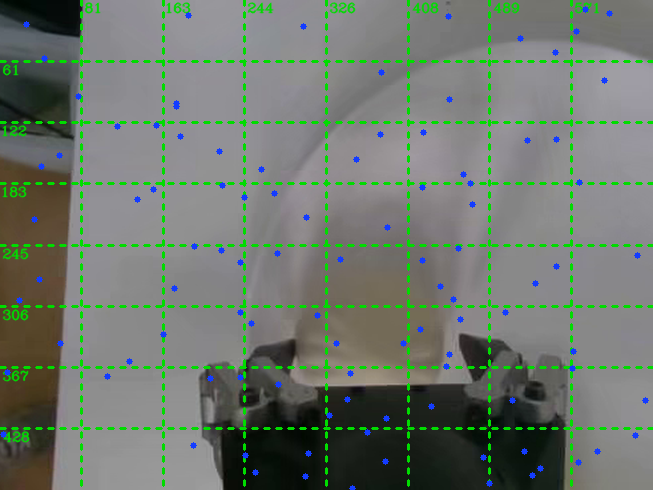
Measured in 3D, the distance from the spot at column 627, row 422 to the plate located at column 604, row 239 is 0.113 m.
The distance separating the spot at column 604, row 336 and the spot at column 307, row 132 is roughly 0.212 m.
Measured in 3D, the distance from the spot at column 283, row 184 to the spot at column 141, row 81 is 0.099 m.
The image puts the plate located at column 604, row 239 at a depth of 0.240 m.
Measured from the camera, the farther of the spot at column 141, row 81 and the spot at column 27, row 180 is the spot at column 27, row 180.
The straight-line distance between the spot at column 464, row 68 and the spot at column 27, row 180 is 1.115 m.
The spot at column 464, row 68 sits 0.221 m from the camera.
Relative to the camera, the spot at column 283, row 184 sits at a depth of 0.257 m.
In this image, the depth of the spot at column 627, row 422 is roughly 0.245 m.
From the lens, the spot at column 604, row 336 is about 0.244 m away.
